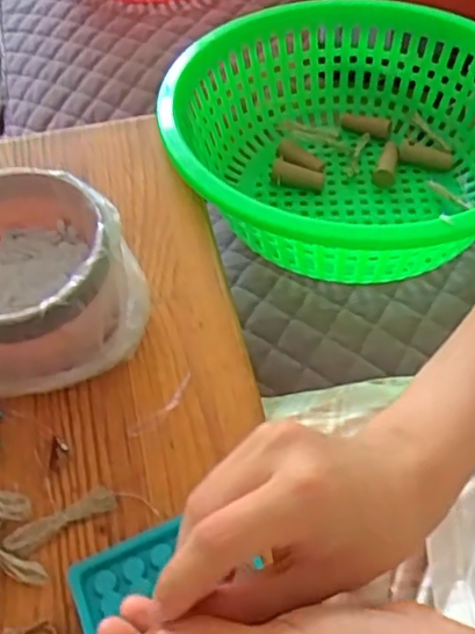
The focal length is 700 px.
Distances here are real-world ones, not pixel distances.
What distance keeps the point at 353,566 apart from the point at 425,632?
34 millimetres

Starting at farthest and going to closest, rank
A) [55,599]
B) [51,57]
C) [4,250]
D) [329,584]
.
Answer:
[51,57], [4,250], [55,599], [329,584]

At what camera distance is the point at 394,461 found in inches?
11.71

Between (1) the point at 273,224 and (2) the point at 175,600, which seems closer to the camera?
(2) the point at 175,600

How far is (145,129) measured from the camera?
1.881 ft

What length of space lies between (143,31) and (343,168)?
29.2 cm

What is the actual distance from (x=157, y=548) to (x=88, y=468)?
0.069 meters

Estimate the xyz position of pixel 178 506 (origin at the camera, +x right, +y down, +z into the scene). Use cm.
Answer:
(-3.5, 10.9, 42.6)

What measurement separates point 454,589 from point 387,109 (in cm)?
48.3

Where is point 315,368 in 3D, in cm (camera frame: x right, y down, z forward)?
(6.1, 3.9, 56.3)

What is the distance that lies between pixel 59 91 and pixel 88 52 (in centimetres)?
6.1

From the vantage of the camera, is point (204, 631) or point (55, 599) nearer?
point (204, 631)

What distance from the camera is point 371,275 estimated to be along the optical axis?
56.2 cm

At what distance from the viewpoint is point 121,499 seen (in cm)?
42.2

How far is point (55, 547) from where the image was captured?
40.9 centimetres

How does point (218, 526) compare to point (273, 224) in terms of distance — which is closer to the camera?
point (218, 526)

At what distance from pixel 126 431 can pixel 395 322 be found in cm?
25.0

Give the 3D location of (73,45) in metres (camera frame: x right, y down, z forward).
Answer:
(-0.187, -0.310, 0.768)

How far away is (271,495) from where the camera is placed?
25.6cm

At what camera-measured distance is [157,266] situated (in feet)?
1.684

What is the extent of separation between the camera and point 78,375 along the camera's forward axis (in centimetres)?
44.7

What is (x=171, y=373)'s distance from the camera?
0.466 m

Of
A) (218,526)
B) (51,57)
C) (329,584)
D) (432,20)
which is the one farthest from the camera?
(51,57)
